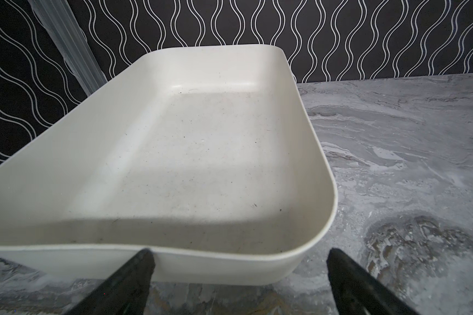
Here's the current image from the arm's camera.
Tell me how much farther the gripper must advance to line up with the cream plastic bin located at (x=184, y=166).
15.2 centimetres.
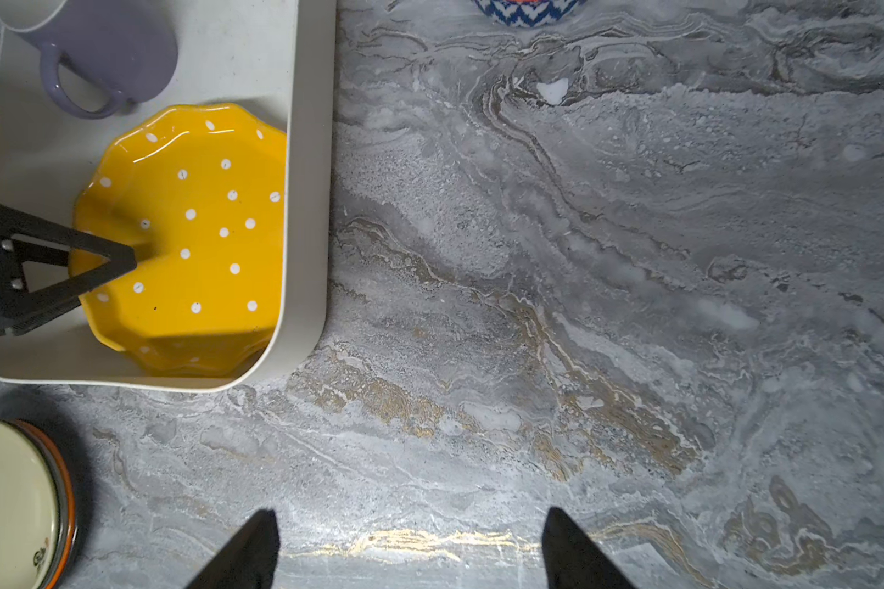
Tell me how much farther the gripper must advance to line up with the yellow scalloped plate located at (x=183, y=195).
26.0 centimetres.
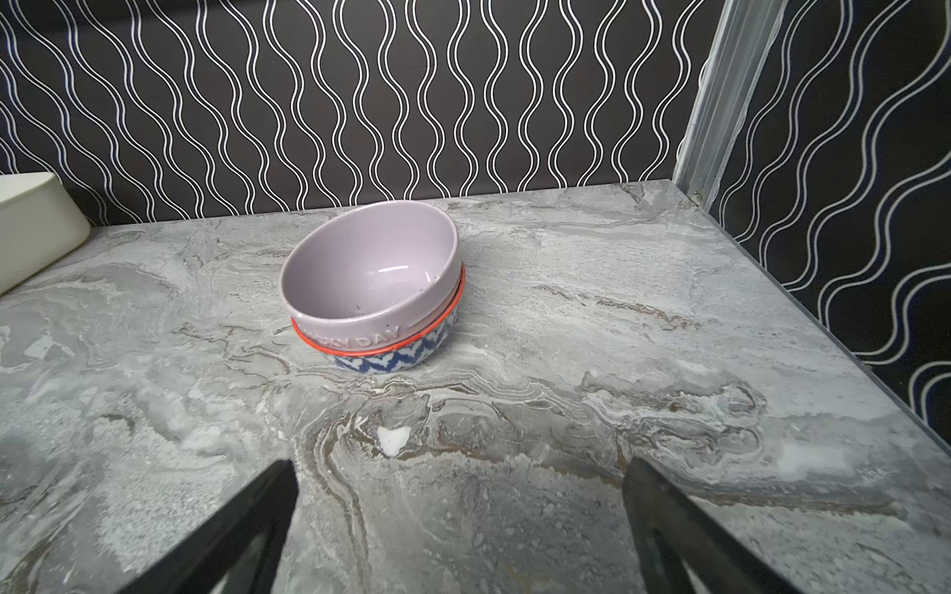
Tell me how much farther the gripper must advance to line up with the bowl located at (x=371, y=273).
17.7 centimetres.
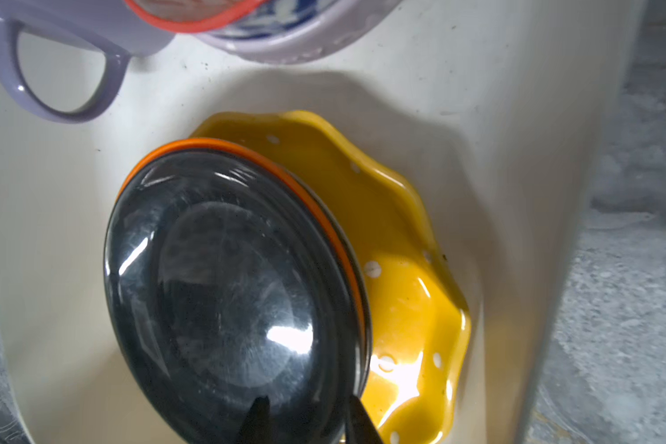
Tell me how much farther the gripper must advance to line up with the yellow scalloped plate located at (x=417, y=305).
4.8 centimetres.
